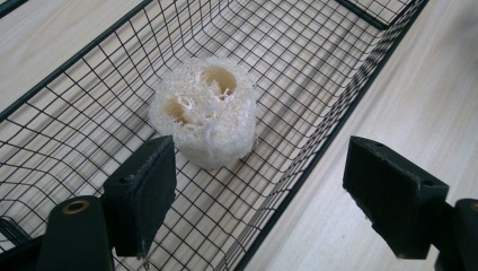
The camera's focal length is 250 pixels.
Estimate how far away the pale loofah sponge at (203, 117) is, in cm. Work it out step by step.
Actual size ≈ 5.7 cm
Opposite edges: (178, 147), (244, 70)
Apparent size = √((244 − 178)² + (147 − 70)²) = 101 px
Depth = focal length × actual size ÷ apparent size = 250 × 5.7 ÷ 101 = 14.1 cm
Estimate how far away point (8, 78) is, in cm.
21.4
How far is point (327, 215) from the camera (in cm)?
20.3
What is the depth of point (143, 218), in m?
0.069
